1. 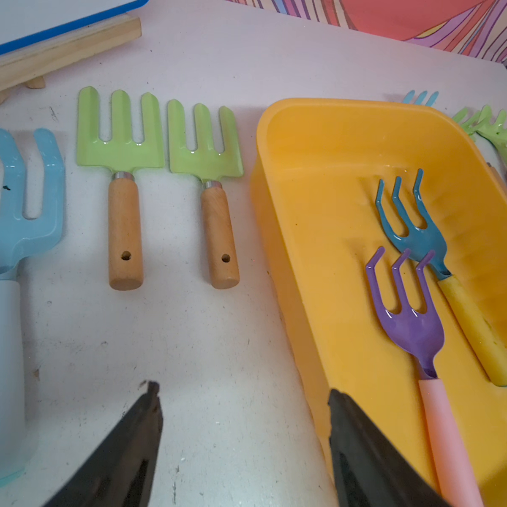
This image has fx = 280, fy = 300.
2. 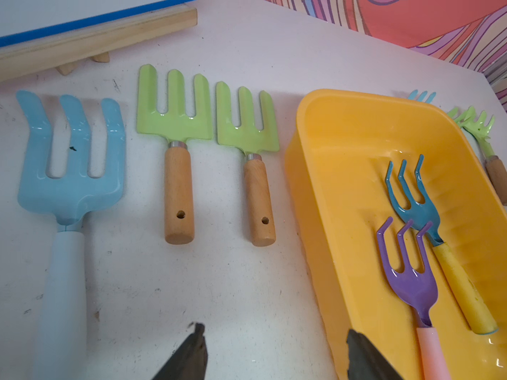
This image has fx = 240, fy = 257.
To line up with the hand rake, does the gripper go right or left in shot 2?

left

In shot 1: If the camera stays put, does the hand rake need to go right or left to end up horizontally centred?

right

